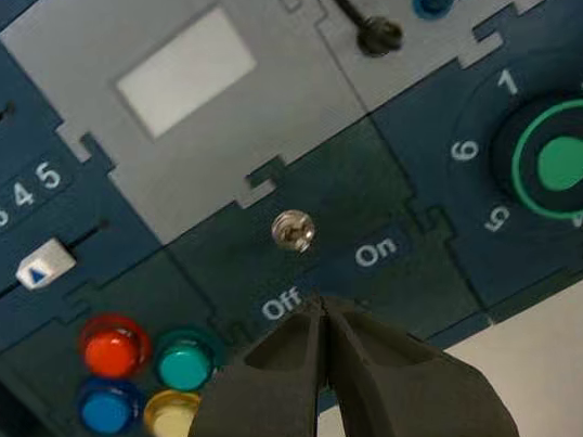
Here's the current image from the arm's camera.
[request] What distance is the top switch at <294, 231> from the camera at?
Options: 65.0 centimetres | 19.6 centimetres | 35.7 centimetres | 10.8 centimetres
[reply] 19.6 centimetres
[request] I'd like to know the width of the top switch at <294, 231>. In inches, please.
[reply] 0.7 inches.
